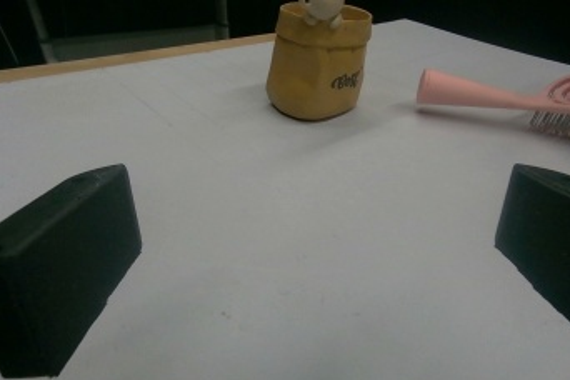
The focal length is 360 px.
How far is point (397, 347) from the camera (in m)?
0.15
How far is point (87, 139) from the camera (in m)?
0.26
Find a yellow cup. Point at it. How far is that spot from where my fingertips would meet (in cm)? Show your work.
Where the fingertips would meet: pixel (316, 184), depth ≈ 10.8 cm
Yellow cup: pixel (315, 74), depth ≈ 27.7 cm
Forward = object depth - fingertip depth = 27.7 - 10.8 = 16.9 cm
Right of the fingertips ≈ 0.7 cm
Down from the fingertips ≈ -9.2 cm
Straight-line distance = sqrt(forward^2 + right^2 + down^2) = sqrt(16.9^2 + 0.7^2 + (-9.2)^2) = 19.3 cm
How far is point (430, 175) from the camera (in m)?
0.25
